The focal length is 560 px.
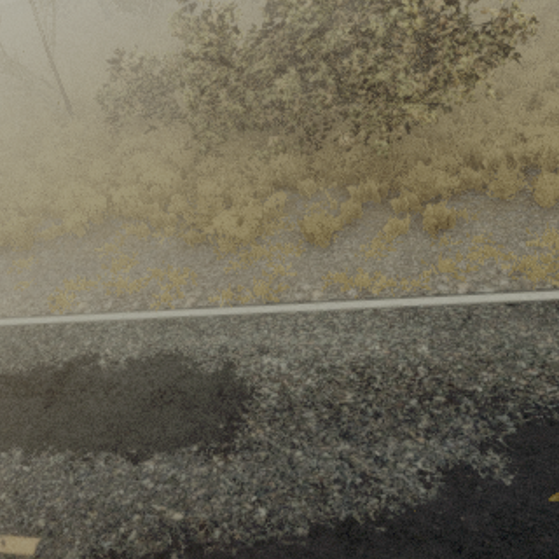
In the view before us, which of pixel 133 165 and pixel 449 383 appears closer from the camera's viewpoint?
pixel 449 383

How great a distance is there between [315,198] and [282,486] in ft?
19.7

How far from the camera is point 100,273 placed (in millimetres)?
9995

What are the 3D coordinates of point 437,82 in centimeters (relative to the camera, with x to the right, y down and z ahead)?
(246, -319, 924)

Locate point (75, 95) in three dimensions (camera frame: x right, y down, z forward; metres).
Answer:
(-7.15, -6.49, 18.19)

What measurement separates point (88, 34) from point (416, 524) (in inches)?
1030

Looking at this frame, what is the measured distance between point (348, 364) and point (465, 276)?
7.92 ft

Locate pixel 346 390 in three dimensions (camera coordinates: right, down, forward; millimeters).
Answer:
(723, 1267, 6994)

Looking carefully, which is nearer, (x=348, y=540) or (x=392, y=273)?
(x=348, y=540)

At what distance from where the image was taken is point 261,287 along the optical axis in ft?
28.6

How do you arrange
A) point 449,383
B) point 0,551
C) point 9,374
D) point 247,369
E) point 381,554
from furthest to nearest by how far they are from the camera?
point 9,374, point 247,369, point 449,383, point 0,551, point 381,554

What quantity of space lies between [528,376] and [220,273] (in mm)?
4660

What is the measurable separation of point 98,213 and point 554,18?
1243 centimetres

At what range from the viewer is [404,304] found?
806 cm

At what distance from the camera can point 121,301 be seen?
30.2ft

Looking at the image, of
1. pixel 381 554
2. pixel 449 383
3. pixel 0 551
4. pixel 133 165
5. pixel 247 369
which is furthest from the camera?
pixel 133 165

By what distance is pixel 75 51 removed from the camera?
2325cm

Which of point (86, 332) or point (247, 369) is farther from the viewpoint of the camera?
point (86, 332)

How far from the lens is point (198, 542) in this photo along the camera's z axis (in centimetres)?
575

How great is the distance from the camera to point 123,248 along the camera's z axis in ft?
34.5

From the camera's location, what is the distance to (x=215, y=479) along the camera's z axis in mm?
6260

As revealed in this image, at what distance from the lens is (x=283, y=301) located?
8627 millimetres

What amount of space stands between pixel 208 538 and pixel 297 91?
8303 mm
